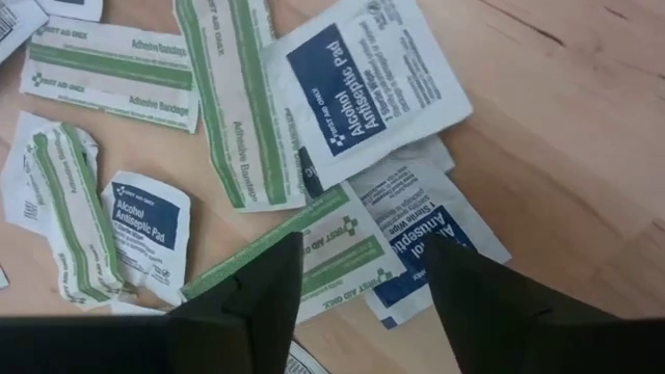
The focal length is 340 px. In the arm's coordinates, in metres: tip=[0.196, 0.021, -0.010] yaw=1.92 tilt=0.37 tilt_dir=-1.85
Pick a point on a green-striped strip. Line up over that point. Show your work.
Green-striped strip: pixel (330, 246)
Spot straight below the gripper: (369, 244)
Error right in the image ≈ -0.014 m
Error up in the image ≈ -0.002 m
Image right, in the arm's axes = (cos(yaw), sin(yaw)) = (cos(1.92), sin(1.92)) = (-0.342, 0.940)
Image up, in the arm's axes = (-sin(yaw), cos(yaw)) = (-0.940, -0.342)
Move = error right × image right + error up × image up = -0.014 × (-0.342, 0.940) + (-0.002) × (-0.940, -0.342) = (0.007, -0.012) m
Target = tip + move = (0.196, 0.021) + (0.007, -0.012) = (0.203, 0.009) m
Length of the move = √(0.007² + (-0.012)²) = 0.014 m
Already lined up (within 0.02 m)? 0.014 < 0.02, so yes
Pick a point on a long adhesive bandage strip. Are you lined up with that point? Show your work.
Long adhesive bandage strip: pixel (234, 115)
Spot straight below the gripper: (369, 244)
Error right in the image ≈ -0.050 m
Error up in the image ≈ 0.043 m
Image right, in the arm's axes = (cos(yaw), sin(yaw)) = (cos(1.92), sin(1.92)) = (-0.342, 0.940)
Image up, in the arm's axes = (-sin(yaw), cos(yaw)) = (-0.940, -0.342)
Move = error right × image right + error up × image up = -0.050 × (-0.342, 0.940) + 0.043 × (-0.940, -0.342) = (-0.023, -0.062) m
Target = tip + move = (0.196, 0.021) + (-0.023, -0.062) = (0.173, -0.041) m
Length of the move = √((-0.023)² + (-0.062)²) = 0.066 m
Lined up (within 0.02 m)? 0.066 ≥ 0.02, so no
